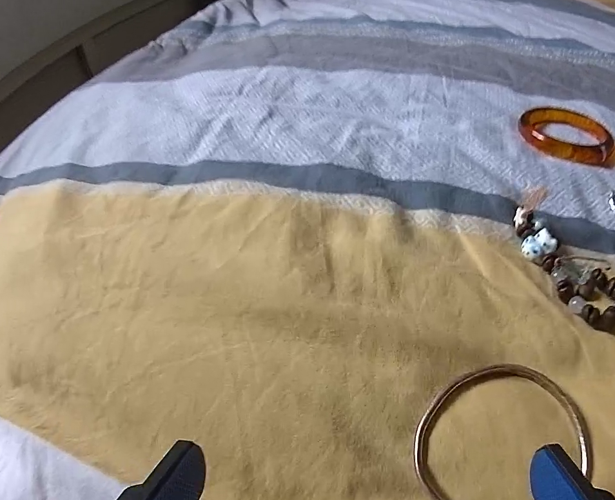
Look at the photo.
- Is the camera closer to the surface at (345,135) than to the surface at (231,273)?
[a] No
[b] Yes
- a
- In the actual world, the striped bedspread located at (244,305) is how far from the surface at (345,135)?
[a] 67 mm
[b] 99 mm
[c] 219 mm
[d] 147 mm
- d
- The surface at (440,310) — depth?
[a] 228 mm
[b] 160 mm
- b
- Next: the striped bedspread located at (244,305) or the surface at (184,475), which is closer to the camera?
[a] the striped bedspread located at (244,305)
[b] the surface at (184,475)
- b
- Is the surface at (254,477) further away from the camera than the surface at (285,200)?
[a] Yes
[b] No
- b
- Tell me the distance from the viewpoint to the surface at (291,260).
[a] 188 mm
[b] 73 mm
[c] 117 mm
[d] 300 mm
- a
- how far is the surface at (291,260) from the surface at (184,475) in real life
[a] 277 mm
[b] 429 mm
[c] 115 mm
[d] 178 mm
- c
